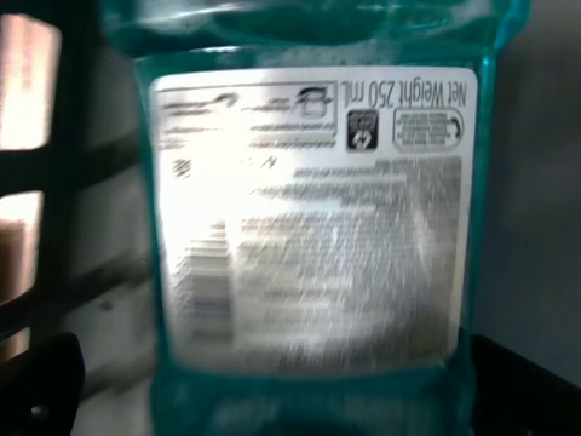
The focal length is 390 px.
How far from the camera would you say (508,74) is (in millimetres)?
101

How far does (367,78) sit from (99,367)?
0.338ft

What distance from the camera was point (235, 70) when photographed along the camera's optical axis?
0.065 metres

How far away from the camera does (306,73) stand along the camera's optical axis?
65 millimetres

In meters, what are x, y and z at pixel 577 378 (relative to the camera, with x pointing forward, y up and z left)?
(0.114, -0.045, -0.080)

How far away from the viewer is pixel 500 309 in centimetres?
11.2

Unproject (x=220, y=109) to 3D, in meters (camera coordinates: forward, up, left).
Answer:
(0.066, 0.018, 0.012)

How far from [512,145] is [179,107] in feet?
0.276

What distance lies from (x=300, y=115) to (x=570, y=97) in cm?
7.6

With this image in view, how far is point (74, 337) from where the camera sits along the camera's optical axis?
9.1 centimetres

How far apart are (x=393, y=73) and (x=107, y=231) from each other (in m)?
0.079

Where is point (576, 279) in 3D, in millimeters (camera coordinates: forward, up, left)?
(108, -16, -76)

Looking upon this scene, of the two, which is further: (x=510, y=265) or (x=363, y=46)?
(x=510, y=265)

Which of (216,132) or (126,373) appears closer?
(216,132)

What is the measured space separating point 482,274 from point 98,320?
10.7 centimetres

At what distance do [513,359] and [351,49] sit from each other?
66 millimetres

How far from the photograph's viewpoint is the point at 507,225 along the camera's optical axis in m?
0.107

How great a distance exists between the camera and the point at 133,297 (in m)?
0.105

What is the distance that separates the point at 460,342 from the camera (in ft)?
0.248

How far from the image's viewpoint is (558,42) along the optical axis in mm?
98
